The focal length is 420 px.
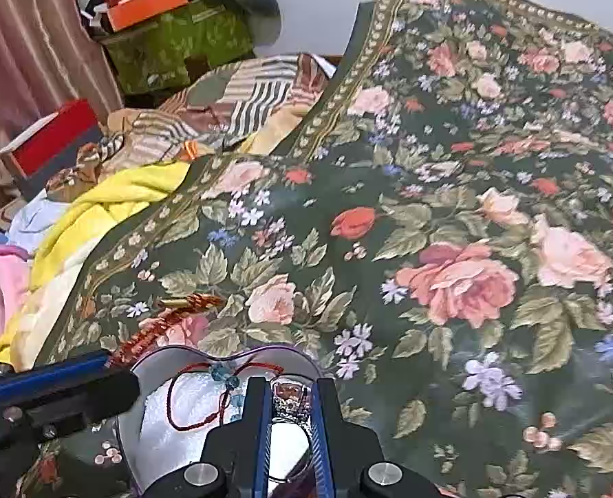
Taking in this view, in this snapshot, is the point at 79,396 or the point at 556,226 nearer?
the point at 79,396

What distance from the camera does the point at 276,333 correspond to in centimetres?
23.6

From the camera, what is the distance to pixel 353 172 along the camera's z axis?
315 millimetres

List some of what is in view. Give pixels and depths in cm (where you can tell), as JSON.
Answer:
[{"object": "floral bedspread", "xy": [536, 245], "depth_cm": 22.5}, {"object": "hoop", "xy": [289, 393]}]

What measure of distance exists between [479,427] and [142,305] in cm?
21.4

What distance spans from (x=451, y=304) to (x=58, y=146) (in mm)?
1134

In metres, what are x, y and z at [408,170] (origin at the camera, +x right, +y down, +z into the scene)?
(0.080, -0.062, 0.324)

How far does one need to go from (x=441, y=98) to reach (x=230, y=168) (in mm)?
308

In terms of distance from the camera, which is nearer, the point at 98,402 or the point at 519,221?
the point at 98,402

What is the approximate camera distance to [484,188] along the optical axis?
10.53 inches

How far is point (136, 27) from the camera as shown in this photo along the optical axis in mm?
1325

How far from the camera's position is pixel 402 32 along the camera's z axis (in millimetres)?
566

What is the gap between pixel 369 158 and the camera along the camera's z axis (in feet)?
1.49

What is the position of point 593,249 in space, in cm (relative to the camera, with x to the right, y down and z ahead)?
(17.6, -0.4, 21.8)

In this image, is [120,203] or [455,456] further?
[120,203]

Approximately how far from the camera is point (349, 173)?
31.5cm

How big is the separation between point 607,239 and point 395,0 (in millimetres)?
532

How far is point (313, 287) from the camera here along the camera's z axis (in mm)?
245
